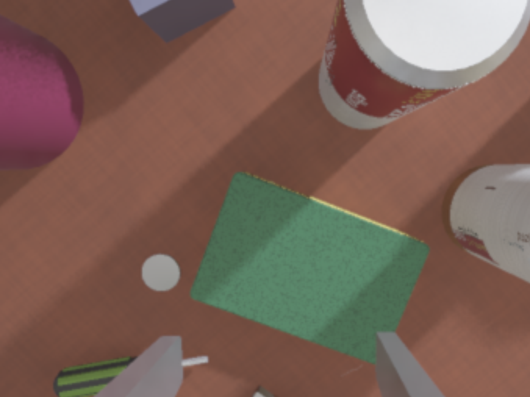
**Question:** gripper has to go right for the sponge at column 307, row 268?
1) Yes
2) No
**Answer:** 1) Yes

**Question:** Robot, how far forward along the tool axis is the sponge at column 307, row 268 from your fingertips?
1) 0.02 meters
2) 0.08 meters
3) 0.04 meters
4) 0.01 meters
**Answer:** 2) 0.08 meters

**Question:** What left-right and up-down translation of the end effector aligns it with the screwdriver at column 96, row 375, leaving depth alone?
1) left 0.11 meters; down 0.05 meters
2) right 0.11 meters; down 0.05 meters
3) left 0.11 meters; up 0.05 meters
4) right 0.11 meters; up 0.05 meters
**Answer:** 1) left 0.11 meters; down 0.05 meters

**Question:** pointing at the can: required horizontal and vertical move
1) left 0.04 meters; down 0.11 meters
2) right 0.04 meters; up 0.11 meters
3) right 0.04 meters; down 0.11 meters
4) left 0.04 meters; up 0.11 meters
**Answer:** 2) right 0.04 meters; up 0.11 meters

**Question:** What lateral and vertical jog brings the TCP onto the line toward the coin?
1) left 0.08 meters; up 0.01 meters
2) right 0.08 meters; up 0.01 meters
**Answer:** 1) left 0.08 meters; up 0.01 meters

**Question:** how far in front of the tool tip is the coin, along the approach
1) 0.10 meters
2) 0.22 meters
3) 0.02 meters
4) 0.05 meters
**Answer:** 1) 0.10 meters

**Question:** Relative to my fingertips, how far to the side is the point at column 144, row 327?
1) right 0.09 meters
2) left 0.09 meters
**Answer:** 2) left 0.09 meters

